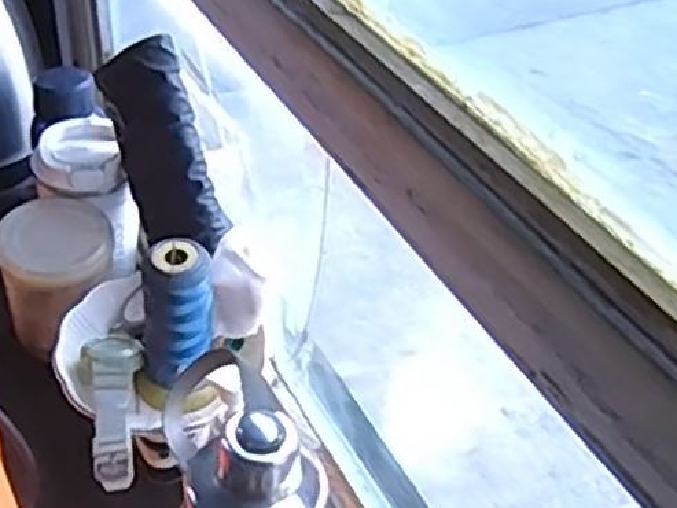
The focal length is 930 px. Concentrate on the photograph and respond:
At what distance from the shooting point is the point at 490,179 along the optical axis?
34.4cm

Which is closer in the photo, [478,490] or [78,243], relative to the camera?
[78,243]

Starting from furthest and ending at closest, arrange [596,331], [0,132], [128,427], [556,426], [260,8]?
[556,426], [0,132], [128,427], [260,8], [596,331]

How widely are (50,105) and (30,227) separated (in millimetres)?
127

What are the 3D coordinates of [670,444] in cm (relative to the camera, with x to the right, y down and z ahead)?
(10.0, 5.8, 29.5)

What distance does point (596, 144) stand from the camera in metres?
2.268

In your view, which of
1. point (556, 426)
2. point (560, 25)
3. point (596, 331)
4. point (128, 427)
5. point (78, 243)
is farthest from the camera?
point (560, 25)

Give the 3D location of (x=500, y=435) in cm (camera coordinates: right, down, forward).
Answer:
(29.3, 33.2, 173.8)

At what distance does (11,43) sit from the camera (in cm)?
76.5

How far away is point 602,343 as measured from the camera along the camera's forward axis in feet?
1.017

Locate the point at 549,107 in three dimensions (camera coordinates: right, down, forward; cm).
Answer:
(50.6, -35.3, 232.6)

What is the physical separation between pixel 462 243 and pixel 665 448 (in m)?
0.105

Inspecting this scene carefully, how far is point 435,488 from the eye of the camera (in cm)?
174.3

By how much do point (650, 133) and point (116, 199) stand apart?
1.858 m

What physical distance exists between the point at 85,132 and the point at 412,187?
39.5 centimetres

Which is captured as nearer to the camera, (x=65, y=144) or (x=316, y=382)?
(x=316, y=382)

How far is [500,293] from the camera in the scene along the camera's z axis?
352mm

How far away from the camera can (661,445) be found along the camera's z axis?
0.982 ft

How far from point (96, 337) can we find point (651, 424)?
41.9 centimetres

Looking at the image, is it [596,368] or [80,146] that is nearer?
[596,368]

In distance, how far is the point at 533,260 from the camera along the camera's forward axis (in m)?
0.329

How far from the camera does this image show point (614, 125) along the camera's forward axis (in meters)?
2.321

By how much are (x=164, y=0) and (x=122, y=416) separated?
36.2 cm
